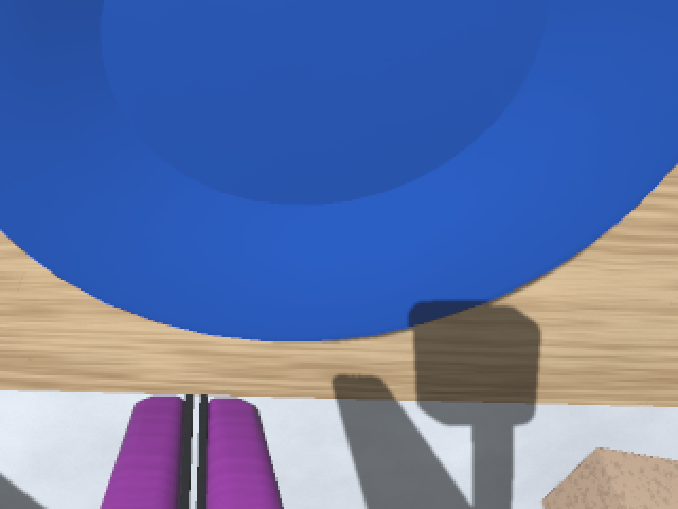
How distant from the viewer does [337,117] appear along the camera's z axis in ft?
0.872

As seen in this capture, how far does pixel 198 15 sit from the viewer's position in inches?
9.26

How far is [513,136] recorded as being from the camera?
277 mm

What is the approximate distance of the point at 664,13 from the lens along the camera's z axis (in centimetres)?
24.4

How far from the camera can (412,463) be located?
1.346ft

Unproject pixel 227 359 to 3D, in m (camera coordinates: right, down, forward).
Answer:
(-0.041, 0.038, 0.344)

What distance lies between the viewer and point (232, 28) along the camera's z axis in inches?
9.43

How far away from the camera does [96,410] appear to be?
1.173 feet

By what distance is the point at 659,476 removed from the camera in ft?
1.377

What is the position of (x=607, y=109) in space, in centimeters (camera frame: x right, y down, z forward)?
(7.2, -4.0, 26.7)

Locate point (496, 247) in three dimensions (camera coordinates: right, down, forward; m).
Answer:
(0.047, -0.003, 0.296)

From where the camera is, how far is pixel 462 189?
11.34 inches
